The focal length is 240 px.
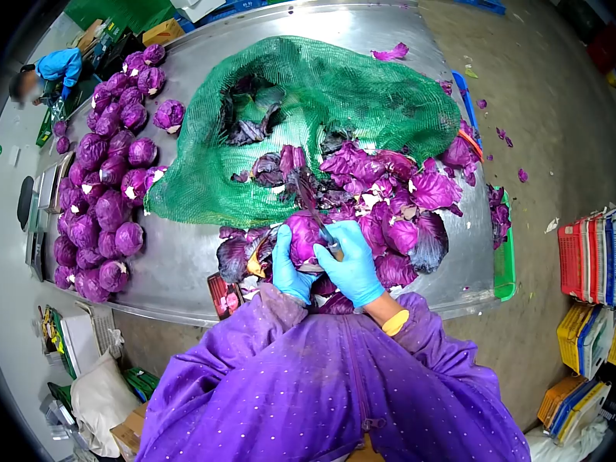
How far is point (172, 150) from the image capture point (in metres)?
0.618

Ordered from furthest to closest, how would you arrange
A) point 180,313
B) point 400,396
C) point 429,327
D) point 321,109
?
point 180,313
point 321,109
point 429,327
point 400,396

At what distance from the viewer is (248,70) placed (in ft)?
1.681

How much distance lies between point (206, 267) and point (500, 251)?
141.2 cm

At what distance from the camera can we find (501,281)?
3.391 ft

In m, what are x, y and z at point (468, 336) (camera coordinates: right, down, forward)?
(1.035, 0.702, 1.179)

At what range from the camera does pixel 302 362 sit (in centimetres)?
24.9

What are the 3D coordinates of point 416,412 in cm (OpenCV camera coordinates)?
(10.4, 18.1, 16.4)

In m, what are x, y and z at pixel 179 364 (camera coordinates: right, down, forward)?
(-0.176, 0.180, 0.251)

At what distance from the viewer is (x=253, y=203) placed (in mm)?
558

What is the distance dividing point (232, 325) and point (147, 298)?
0.465 m

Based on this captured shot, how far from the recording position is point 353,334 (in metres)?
0.327

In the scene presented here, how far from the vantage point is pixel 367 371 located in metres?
0.235

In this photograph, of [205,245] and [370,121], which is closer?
[370,121]

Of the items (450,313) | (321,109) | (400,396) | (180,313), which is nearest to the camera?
(400,396)

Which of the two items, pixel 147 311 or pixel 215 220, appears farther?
pixel 147 311

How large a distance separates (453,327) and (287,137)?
4.791 ft

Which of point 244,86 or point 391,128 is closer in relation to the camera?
point 391,128

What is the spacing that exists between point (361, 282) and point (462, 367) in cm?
20.1

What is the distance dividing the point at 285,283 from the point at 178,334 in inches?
60.48

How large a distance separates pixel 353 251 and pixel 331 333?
0.436 feet

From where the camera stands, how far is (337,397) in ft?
0.650

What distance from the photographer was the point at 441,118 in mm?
390
